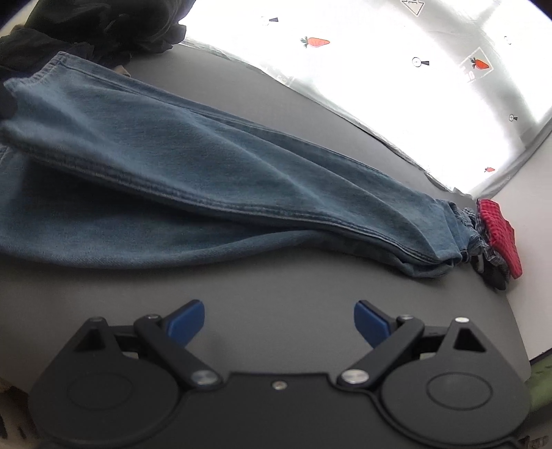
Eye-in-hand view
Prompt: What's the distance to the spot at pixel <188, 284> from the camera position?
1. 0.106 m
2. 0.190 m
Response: 2. 0.190 m

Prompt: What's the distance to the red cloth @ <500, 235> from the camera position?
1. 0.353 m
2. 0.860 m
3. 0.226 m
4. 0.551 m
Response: 4. 0.551 m

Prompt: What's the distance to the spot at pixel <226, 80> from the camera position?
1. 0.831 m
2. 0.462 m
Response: 2. 0.462 m

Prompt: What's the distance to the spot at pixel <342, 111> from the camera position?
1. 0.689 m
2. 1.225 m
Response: 1. 0.689 m

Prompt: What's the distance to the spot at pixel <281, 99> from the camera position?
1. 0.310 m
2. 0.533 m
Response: 2. 0.533 m

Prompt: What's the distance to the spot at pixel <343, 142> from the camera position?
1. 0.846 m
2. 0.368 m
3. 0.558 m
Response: 3. 0.558 m

